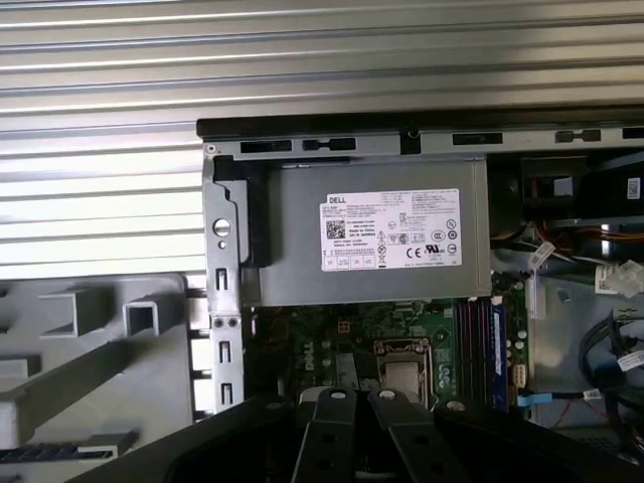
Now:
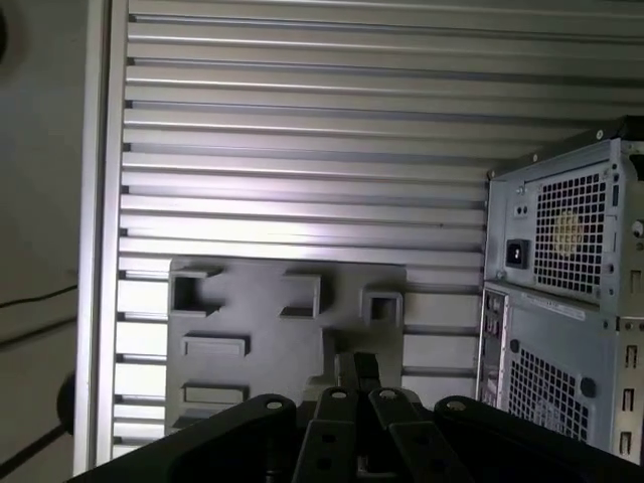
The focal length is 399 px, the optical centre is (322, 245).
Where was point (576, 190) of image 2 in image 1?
hidden
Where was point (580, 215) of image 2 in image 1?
hidden
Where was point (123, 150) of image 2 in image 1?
out of view
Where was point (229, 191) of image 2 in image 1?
[8, 216]
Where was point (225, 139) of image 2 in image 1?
out of view
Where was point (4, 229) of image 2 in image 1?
out of view
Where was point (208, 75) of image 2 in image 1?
out of view
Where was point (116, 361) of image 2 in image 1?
out of view
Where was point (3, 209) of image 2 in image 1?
out of view
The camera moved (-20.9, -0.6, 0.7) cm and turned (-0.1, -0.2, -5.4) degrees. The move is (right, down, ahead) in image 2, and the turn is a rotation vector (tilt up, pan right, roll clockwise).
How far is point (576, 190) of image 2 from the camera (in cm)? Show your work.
Same point in image 1: hidden, so can't triangulate
Depth by eye ≈ 25.7 cm
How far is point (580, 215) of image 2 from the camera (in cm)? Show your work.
Same point in image 1: hidden, so can't triangulate
Depth by eye ≈ 24.9 cm
